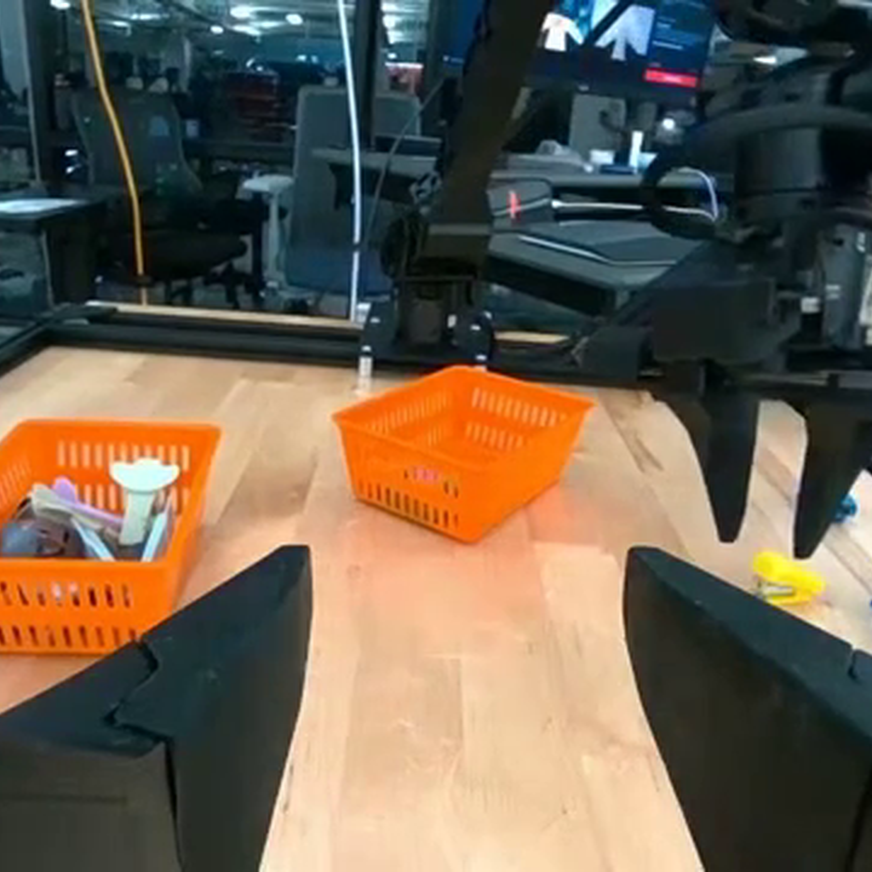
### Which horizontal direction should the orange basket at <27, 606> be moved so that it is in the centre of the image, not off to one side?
right

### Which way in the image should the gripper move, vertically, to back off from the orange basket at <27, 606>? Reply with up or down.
up

